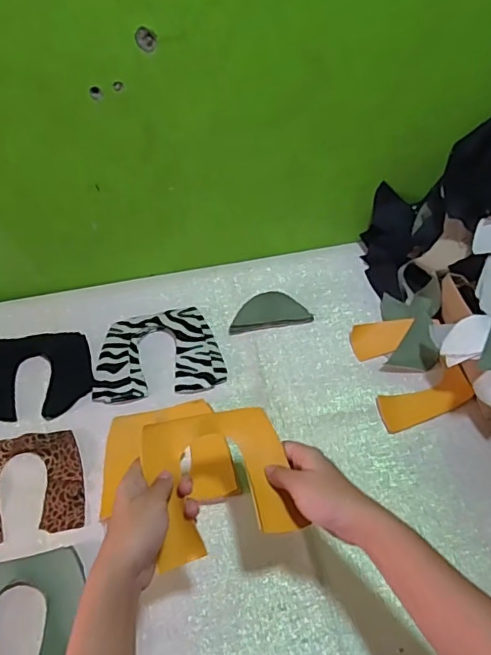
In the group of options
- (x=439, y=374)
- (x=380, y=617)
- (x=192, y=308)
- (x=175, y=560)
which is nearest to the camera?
(x=175, y=560)

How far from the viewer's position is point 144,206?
27.75 inches

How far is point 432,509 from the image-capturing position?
592 mm

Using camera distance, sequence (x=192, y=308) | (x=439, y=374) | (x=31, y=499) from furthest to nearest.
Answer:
(x=192, y=308) > (x=439, y=374) > (x=31, y=499)

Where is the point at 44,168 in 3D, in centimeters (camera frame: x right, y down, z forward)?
(-23.6, -18.7, 63.8)

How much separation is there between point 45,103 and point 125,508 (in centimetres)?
42.6

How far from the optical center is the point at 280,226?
791 millimetres

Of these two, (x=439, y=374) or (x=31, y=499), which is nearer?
(x=31, y=499)

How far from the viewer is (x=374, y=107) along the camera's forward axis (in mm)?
642

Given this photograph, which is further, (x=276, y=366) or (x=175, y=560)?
(x=276, y=366)

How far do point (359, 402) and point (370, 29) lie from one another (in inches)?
16.64

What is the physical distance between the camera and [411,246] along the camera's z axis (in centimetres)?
74.4

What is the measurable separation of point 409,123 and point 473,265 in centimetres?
19.3

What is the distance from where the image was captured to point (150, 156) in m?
0.640

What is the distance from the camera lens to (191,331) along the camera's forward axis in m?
0.728

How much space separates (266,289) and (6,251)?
14.37 inches

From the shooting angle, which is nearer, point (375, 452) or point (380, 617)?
point (380, 617)

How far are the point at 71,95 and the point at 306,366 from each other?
0.418 m

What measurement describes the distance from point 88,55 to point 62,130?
91 mm

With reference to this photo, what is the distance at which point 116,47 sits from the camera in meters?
0.540

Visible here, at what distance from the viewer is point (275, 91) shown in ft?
2.009

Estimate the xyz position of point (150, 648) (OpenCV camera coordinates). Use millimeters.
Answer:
(-94, 318, 524)

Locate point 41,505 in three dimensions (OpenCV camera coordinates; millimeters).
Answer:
(-233, 204, 611)
